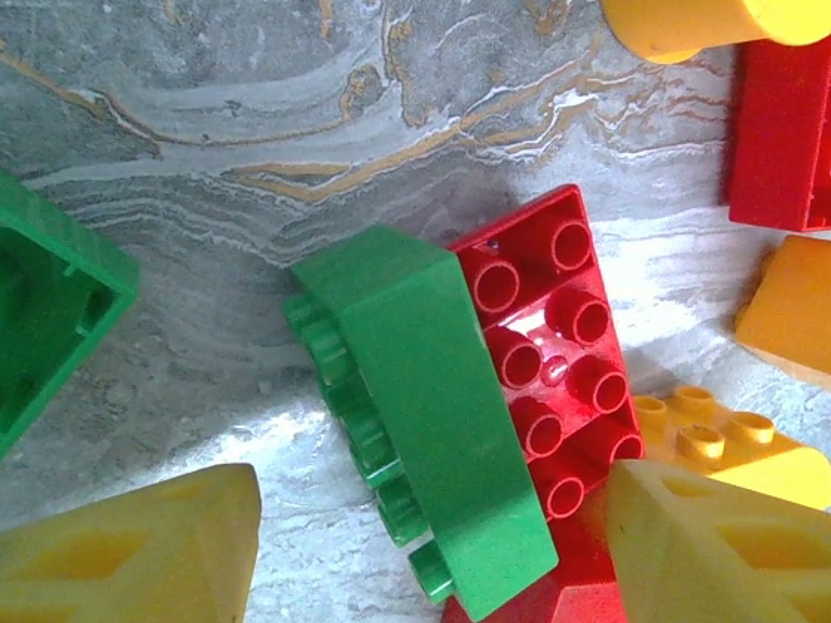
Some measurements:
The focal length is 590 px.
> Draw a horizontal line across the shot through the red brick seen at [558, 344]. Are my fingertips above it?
No.
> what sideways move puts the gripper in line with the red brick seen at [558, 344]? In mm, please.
For the red brick seen at [558, 344]: 25 mm right.
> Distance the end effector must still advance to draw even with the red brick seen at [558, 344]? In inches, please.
Something like 1.1 in.
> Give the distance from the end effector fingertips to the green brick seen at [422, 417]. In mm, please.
I'd put it at 17 mm.
